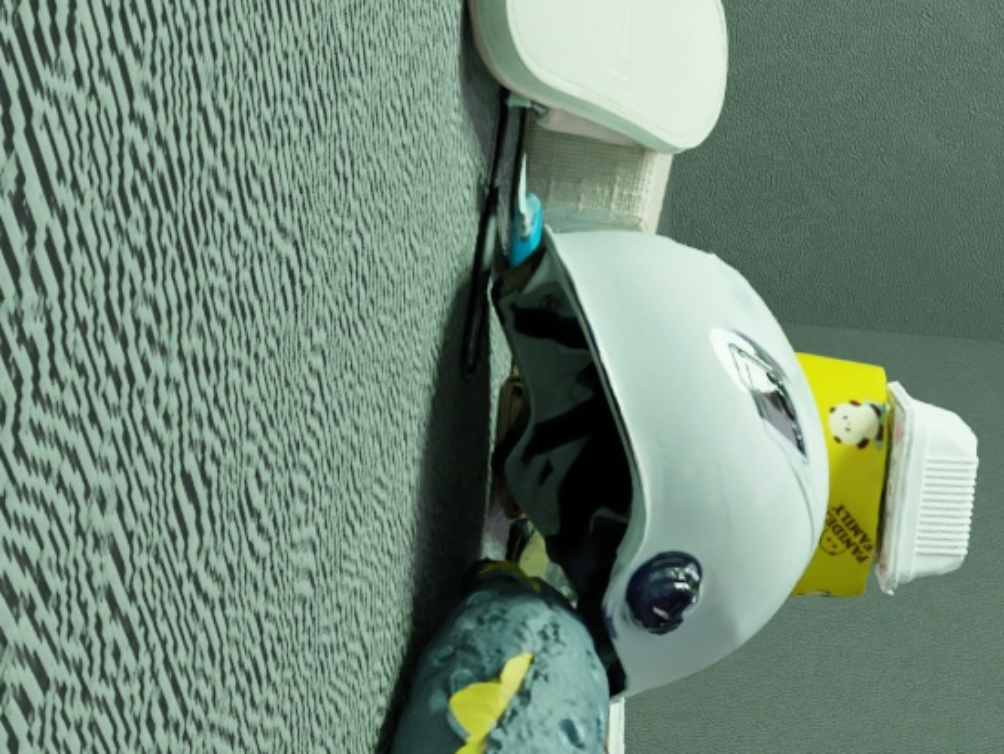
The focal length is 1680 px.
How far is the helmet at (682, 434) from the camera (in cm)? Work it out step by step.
Opposite edges: (634, 231), (634, 695)
True size across the line of sight ~ 23.8 cm
Apparent size = 695 - 231 = 464 px
Depth = focal length * true size / apparent size = 1680 * 23.8 / 464 = 86.2 cm
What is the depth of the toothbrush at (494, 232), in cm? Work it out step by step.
Opposite edges: (520, 98), (471, 375)
True size across the line of sight ~ 14.2 cm
Apparent size = sqrt((520 - 471)**2 + (375 - 98)**2) = 281 px
Depth = focal length * true size / apparent size = 1680 * 14.2 / 281 = 84.9 cm
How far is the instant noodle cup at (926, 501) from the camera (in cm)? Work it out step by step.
Opposite edges: (899, 382), (884, 591)
True size across the line of sight ~ 15.6 cm
Apparent size = sqrt((899 - 884)**2 + (591 - 382)**2) = 210 px
Depth = focal length * true size / apparent size = 1680 * 15.6 / 210 = 124.8 cm
